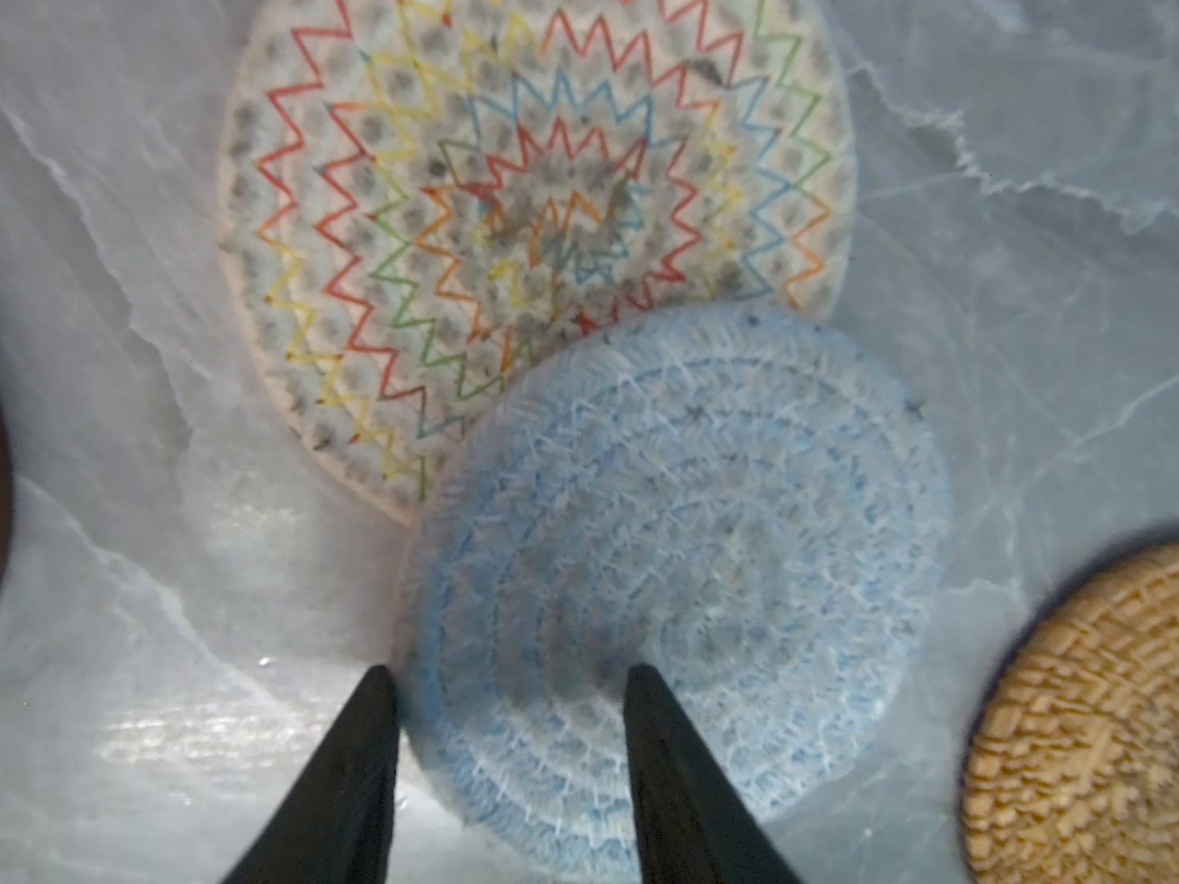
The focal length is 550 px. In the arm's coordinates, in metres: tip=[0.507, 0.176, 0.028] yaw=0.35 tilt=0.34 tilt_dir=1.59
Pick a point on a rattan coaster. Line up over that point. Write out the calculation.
Rattan coaster: at (1142, 720)
Where the gripper would land: (516, 693)
Gap right in the image: about 0.144 m
Gap up in the image: about -0.026 m
Image right, in the arm's axes = (cos(yaw), sin(yaw)) = (cos(0.35), sin(0.35)) = (0.939, 0.343)
Image up, in the arm's axes = (-sin(yaw), cos(yaw)) = (-0.343, 0.939)
Move = gap right * image right + gap up * image up = 0.144 * (0.939, 0.343) + (-0.026) * (-0.343, 0.939) = (0.144, 0.025) m
Target = tip + move = (0.507, 0.176) + (0.144, 0.025) = (0.651, 0.201) m
Length of the move = sqrt(0.144^2 + 0.025^2) = 0.146 m
Lined up already (within 0.02 m)? 0.146 >= 0.02, so no
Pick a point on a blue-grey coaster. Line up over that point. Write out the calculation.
Blue-grey coaster: at (680, 576)
Where the gripper would land: (516, 693)
Gap right in the image: about 0.027 m
Gap up in the image: about 0.020 m
Image right, in the arm's axes = (cos(yaw), sin(yaw)) = (cos(0.35), sin(0.35)) = (0.939, 0.343)
Image up, in the arm's axes = (-sin(yaw), cos(yaw)) = (-0.343, 0.939)
Move = gap right * image right + gap up * image up = 0.027 * (0.939, 0.343) + 0.020 * (-0.343, 0.939) = (0.018, 0.028) m
Target = tip + move = (0.507, 0.176) + (0.018, 0.028) = (0.525, 0.204) m
Length of the move = sqrt(0.018^2 + 0.028^2) = 0.033 m
Lined up already (within 0.02 m)? 0.033 >= 0.02, so no
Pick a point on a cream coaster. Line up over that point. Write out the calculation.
Cream coaster: at (521, 165)
Where the gripper would land: (516, 693)
Gap right in the image: about 0.001 m
Gap up in the image: about 0.083 m
Image right, in the arm's axes = (cos(yaw), sin(yaw)) = (cos(0.35), sin(0.35)) = (0.939, 0.343)
Image up, in the arm's axes = (-sin(yaw), cos(yaw)) = (-0.343, 0.939)
Move = gap right * image right + gap up * image up = 0.001 * (0.939, 0.343) + 0.083 * (-0.343, 0.939) = (-0.028, 0.078) m
Target = tip + move = (0.507, 0.176) + (-0.028, 0.078) = (0.479, 0.254) m
Length of the move = sqrt((-0.028)^2 + 0.078^2) = 0.083 m
Lined up already (within 0.02 m)? 0.083 >= 0.02, so no
